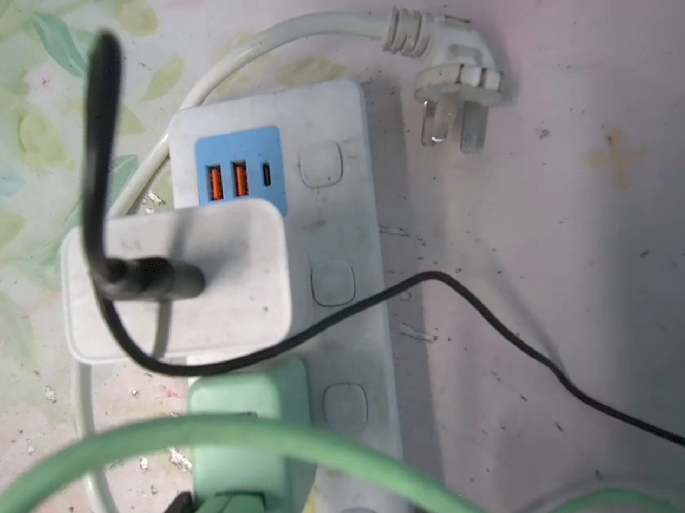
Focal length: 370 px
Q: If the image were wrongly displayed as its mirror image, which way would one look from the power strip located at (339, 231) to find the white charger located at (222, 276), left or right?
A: right
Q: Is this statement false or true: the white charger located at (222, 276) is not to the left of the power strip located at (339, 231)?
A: false
